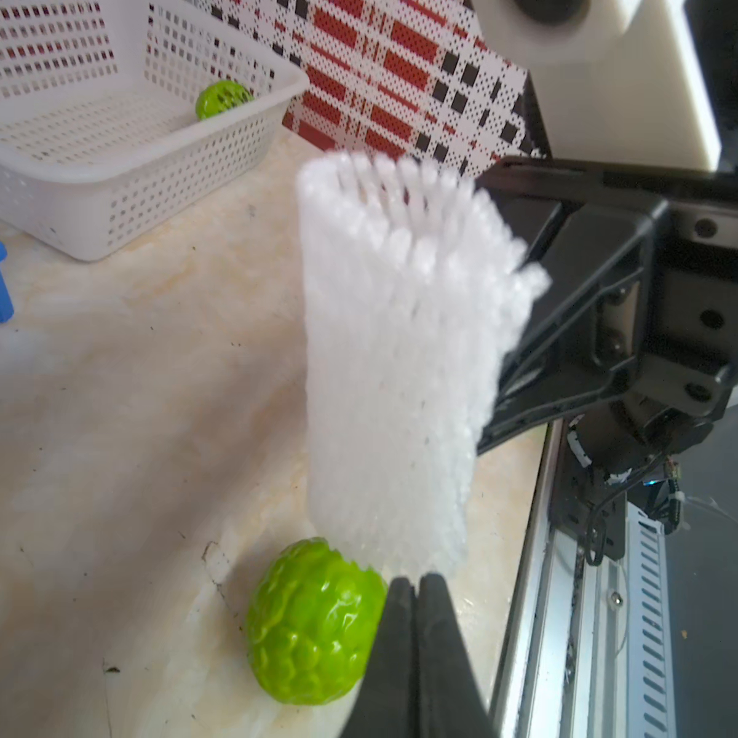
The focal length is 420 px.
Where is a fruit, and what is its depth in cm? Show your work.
Position in the image: (225, 93)
Opposite edges: (196, 106), (244, 87)
Apparent size = sqrt((244 - 196)^2 + (106 - 87)^2) = 52 px
True size ≈ 5.6 cm
Distance = focal length * true size / apparent size = 420 * 5.6 / 52 = 45.2 cm
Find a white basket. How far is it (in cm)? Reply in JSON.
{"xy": [28, 103], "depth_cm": 42.6}
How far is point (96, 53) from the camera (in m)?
0.483
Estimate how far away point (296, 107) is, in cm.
66.9
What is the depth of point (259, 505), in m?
0.286
